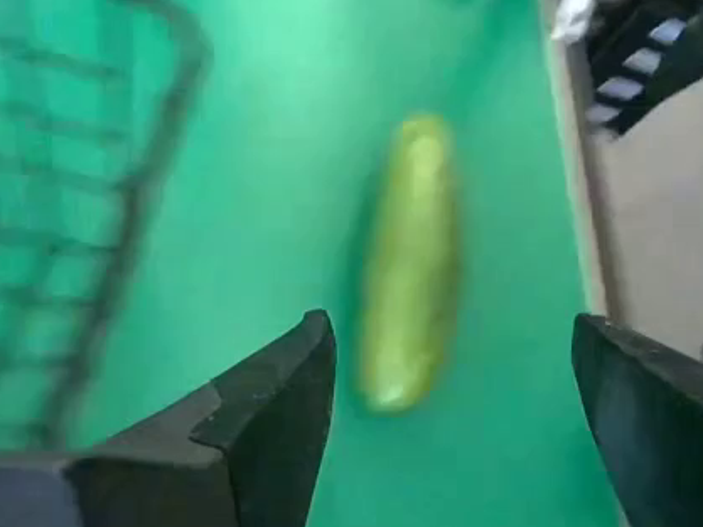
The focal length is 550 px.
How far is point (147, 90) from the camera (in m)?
0.285
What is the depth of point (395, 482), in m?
0.247
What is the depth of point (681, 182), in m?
1.823
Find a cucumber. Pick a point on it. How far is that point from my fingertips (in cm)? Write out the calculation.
Where the fingertips would meet: pixel (458, 336), depth ≈ 11.0 cm
Cucumber: pixel (412, 261), depth ≈ 25.3 cm
Forward = object depth - fingertip depth = 25.3 - 11.0 = 14.3 cm
Right of the fingertips ≈ -0.8 cm
Down from the fingertips ≈ -1.0 cm
Total distance = sqrt(forward^2 + right^2 + down^2) = sqrt(14.3^2 + (-0.8)^2 + (-1.0)^2) = 14.4 cm
